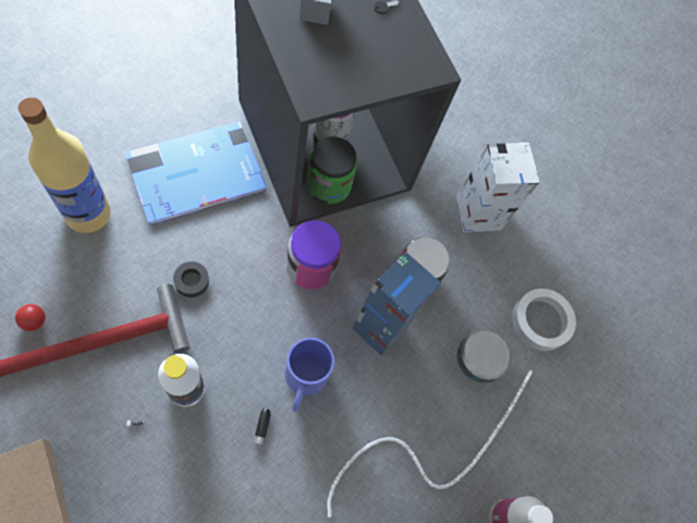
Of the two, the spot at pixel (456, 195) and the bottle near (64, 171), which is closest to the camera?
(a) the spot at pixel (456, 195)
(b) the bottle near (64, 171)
b
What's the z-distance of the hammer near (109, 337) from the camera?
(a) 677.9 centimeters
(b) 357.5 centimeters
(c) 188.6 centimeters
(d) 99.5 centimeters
d
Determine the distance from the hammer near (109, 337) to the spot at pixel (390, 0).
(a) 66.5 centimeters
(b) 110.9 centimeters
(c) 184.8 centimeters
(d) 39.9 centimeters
a
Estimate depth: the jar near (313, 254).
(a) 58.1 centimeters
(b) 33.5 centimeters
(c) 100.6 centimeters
c
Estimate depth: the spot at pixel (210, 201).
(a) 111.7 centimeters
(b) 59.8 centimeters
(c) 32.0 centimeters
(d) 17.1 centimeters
a
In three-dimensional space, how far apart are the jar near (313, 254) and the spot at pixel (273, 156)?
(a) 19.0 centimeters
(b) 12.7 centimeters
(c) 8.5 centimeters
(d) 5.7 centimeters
a
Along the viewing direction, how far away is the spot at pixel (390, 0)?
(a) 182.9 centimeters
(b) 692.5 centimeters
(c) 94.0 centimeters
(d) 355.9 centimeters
c
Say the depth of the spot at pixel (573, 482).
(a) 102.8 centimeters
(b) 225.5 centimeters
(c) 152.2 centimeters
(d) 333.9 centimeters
a
